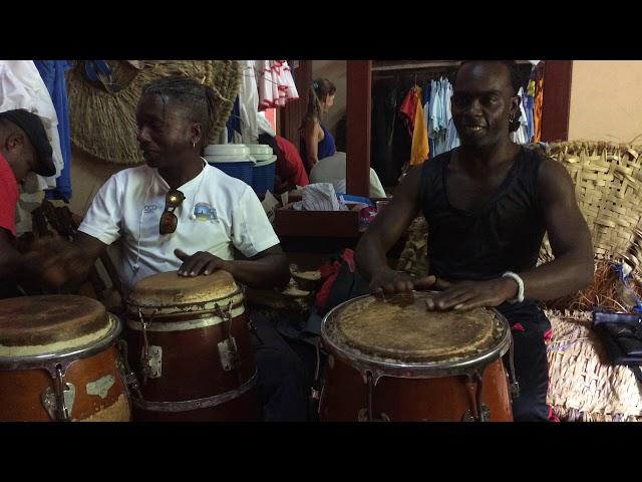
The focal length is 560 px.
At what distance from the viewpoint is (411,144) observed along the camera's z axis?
6.05 m

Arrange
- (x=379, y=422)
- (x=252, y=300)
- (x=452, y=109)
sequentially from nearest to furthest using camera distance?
(x=379, y=422)
(x=452, y=109)
(x=252, y=300)

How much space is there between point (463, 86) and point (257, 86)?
2.23 metres

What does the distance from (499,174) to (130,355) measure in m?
1.55

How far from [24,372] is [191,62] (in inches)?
81.5

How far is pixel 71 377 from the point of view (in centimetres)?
159

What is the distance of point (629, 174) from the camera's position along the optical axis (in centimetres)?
250

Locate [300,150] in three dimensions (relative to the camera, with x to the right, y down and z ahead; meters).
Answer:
(-0.21, -0.91, 5.56)

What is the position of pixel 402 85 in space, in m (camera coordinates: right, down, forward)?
(0.90, -1.70, 6.12)

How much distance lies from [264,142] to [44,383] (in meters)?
2.89

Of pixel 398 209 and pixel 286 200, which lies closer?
pixel 398 209

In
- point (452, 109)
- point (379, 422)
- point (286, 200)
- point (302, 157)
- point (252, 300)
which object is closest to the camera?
point (379, 422)

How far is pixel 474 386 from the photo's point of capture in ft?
4.74

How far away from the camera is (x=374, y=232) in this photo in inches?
94.2

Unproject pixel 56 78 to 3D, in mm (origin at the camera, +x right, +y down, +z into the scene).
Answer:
(-1328, -814, 2799)

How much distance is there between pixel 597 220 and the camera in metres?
2.54

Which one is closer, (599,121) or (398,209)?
(398,209)

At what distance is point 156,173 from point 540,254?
1803 millimetres

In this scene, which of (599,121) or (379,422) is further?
(599,121)

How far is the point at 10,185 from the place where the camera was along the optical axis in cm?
220

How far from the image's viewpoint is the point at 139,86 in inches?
123

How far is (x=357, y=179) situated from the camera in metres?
3.29

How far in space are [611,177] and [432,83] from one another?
3.63 metres
